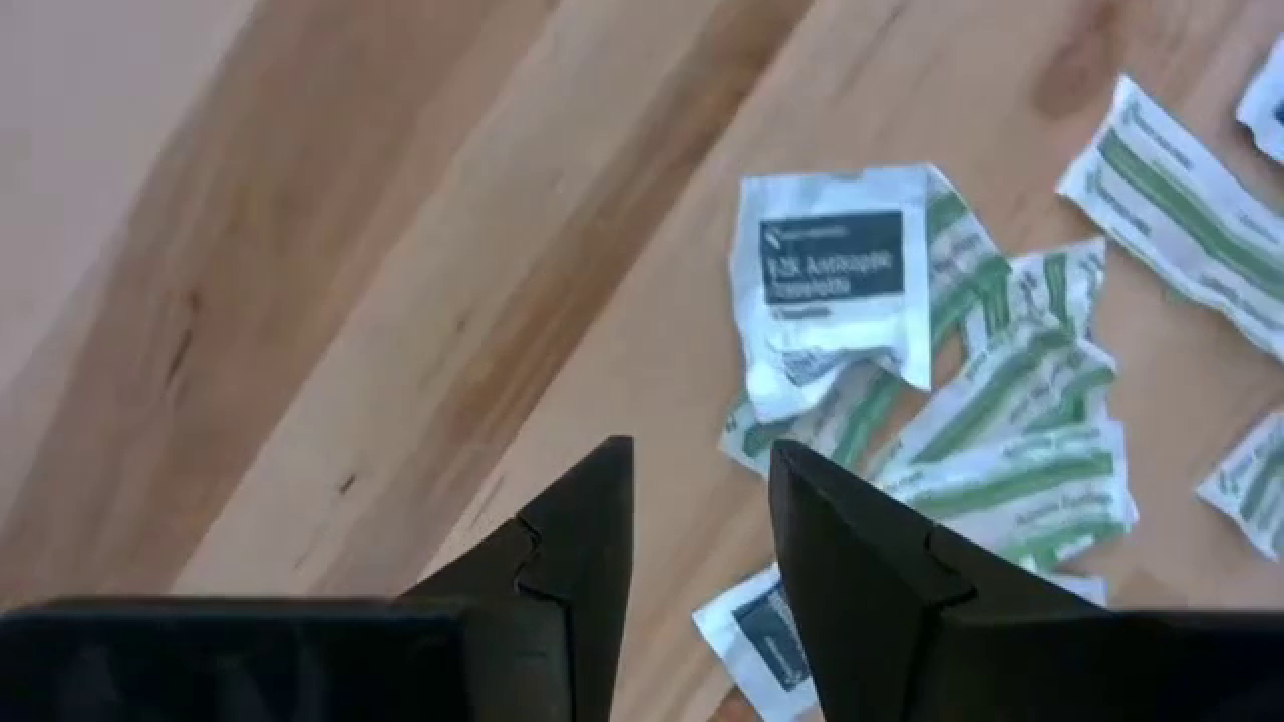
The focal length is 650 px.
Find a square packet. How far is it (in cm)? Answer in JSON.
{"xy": [831, 299], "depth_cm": 15.4}
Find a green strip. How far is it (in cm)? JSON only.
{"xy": [1156, 187], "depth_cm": 16.9}
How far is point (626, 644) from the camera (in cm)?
16.5
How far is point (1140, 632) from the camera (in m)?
0.037
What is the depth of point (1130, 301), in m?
0.176
